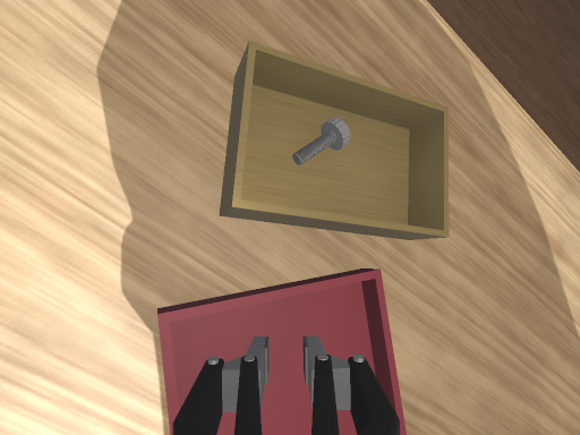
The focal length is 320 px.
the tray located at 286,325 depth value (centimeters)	18
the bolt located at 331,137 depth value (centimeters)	19
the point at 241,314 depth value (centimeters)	17
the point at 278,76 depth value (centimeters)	18
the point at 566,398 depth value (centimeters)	27
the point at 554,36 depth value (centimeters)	158
